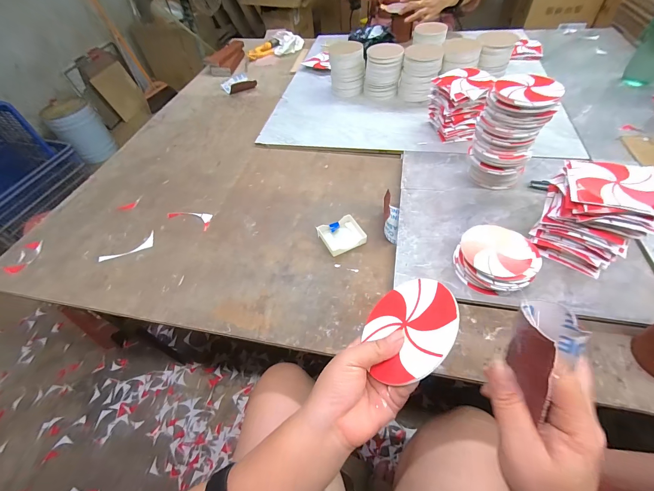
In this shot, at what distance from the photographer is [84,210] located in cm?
68.8

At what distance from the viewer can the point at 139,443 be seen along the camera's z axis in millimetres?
976

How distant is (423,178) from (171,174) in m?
0.61

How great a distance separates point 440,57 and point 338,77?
28.3 cm

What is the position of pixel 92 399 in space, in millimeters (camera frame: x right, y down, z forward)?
(-843, 555, 1075)

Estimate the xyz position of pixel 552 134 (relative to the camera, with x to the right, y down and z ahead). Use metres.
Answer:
(0.546, -0.269, 0.723)

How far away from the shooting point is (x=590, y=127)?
725 millimetres

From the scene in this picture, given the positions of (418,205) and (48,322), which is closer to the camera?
(418,205)

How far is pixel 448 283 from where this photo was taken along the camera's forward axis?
1.588 feet

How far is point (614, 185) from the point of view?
1.403ft

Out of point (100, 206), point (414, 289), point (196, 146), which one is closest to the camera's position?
point (414, 289)

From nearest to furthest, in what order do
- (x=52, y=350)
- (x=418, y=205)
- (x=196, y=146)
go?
1. (x=418, y=205)
2. (x=196, y=146)
3. (x=52, y=350)

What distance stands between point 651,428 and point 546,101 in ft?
3.19

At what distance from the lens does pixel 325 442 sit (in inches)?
9.16

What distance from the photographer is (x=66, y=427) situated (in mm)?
1031

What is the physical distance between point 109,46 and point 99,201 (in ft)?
6.96

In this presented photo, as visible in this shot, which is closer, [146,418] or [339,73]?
[339,73]

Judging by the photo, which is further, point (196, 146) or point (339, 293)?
point (196, 146)

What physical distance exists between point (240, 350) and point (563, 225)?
41.81 inches

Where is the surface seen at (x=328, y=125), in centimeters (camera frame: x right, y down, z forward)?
(0.5, -33.1, 82.4)

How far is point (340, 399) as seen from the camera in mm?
239

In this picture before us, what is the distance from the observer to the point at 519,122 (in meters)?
0.49

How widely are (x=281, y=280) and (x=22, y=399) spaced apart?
1277 millimetres
